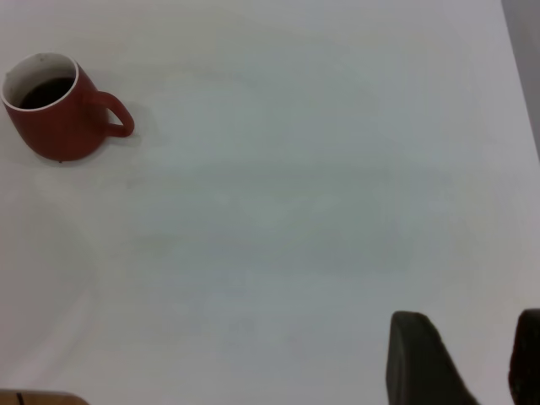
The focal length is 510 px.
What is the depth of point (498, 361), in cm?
45.4
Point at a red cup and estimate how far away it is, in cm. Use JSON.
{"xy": [59, 126], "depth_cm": 51.2}
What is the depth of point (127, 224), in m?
0.53
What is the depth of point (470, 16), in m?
0.66
